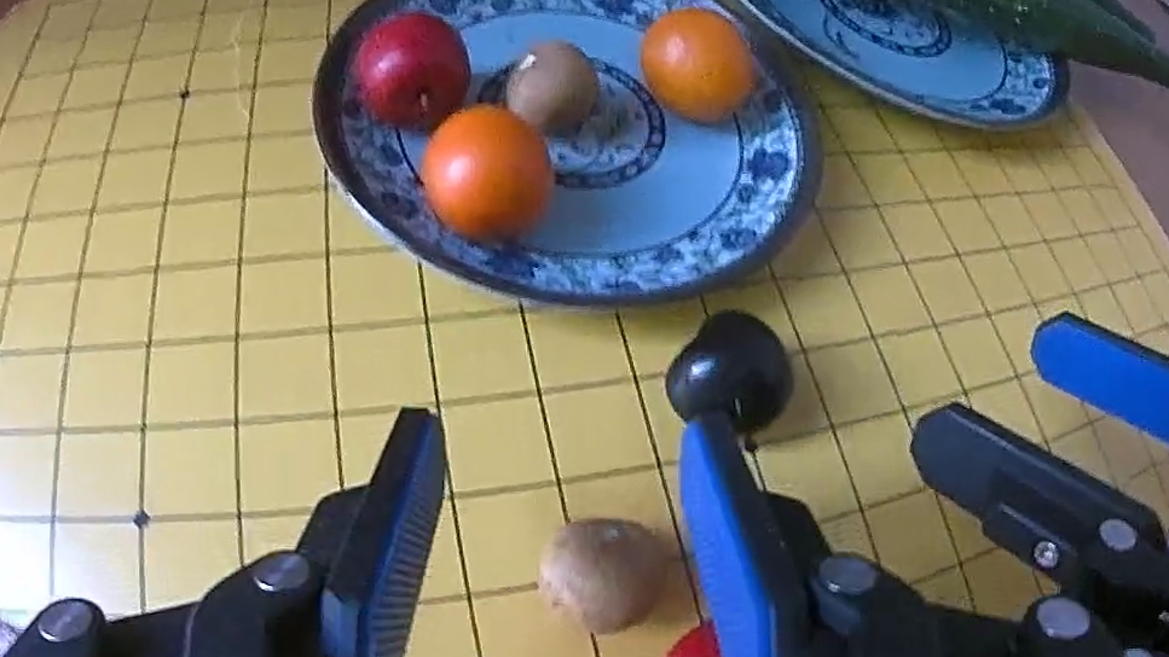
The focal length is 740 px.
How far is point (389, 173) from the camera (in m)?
0.195
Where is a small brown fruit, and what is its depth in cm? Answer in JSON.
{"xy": [603, 569], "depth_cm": 12.7}
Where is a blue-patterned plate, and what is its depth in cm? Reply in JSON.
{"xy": [664, 209], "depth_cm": 20.3}
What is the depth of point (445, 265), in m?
0.169
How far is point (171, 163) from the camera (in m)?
0.197
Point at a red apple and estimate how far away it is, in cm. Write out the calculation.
Pixel: (409, 62)
Endpoints: (362, 97), (463, 46)
Apparent size = √((463 - 362)² + (97 - 46)²) = 113 px
Real size ≈ 3.1 cm
Depth = focal length · real size / apparent size = 740 · 3.1 / 113 = 20.3 cm
